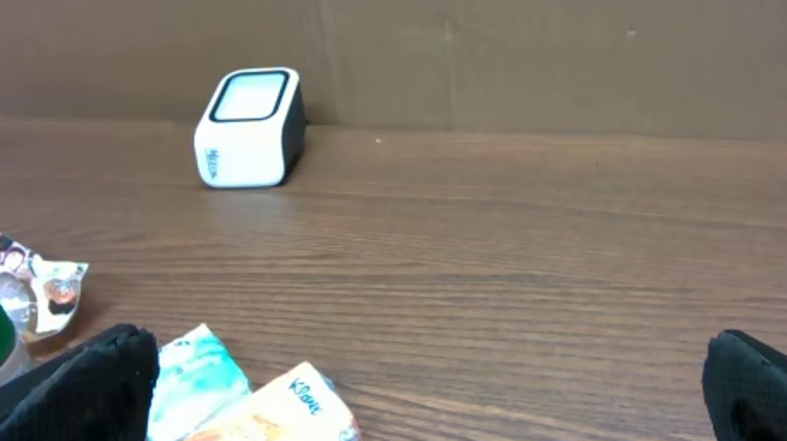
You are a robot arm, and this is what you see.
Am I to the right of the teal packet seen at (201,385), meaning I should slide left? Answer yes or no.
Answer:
yes
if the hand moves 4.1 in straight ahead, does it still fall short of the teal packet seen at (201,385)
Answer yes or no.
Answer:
yes
